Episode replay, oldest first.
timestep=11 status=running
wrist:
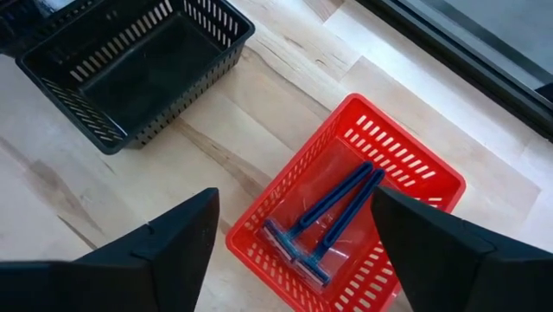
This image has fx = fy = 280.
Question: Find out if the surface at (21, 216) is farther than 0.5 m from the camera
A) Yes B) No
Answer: B)

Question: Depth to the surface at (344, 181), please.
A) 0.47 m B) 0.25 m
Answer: B)

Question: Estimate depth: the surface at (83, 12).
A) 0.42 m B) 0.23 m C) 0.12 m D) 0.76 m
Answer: B)

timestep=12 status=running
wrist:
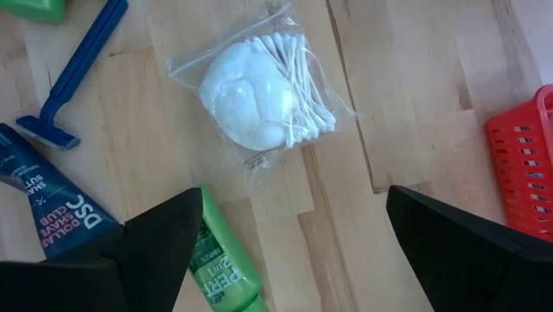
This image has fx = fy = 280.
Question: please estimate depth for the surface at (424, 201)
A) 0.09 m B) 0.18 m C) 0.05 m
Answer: A)

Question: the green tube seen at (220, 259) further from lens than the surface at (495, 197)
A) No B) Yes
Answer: A)

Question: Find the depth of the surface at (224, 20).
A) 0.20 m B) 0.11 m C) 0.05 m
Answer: A)

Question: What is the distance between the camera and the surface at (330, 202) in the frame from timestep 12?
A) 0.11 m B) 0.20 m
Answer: B)

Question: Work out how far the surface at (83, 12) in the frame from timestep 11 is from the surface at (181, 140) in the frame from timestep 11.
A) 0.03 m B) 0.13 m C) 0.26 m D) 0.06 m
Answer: B)

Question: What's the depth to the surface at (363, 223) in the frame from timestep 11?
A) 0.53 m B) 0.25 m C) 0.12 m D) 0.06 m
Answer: B)

